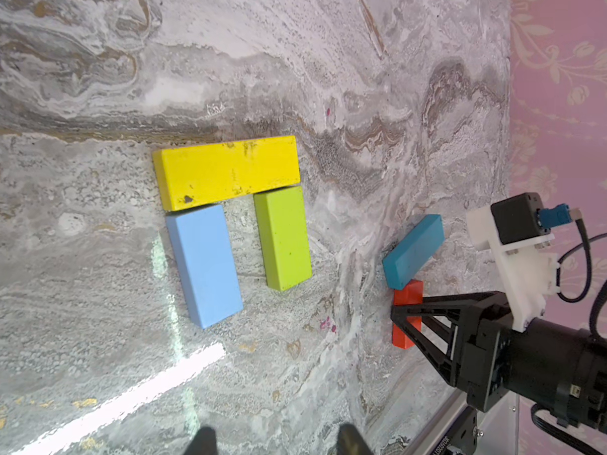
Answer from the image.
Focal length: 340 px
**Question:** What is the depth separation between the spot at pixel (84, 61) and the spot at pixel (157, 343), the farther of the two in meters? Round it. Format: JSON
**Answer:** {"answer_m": 0.03}

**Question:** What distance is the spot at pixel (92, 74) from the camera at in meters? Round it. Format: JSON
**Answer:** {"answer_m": 0.15}

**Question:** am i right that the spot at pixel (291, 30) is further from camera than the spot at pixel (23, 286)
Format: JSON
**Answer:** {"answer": true}

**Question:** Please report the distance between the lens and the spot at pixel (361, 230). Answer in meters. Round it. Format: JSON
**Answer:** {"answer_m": 0.30}

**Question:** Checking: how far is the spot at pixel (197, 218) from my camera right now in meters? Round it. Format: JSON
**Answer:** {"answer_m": 0.18}

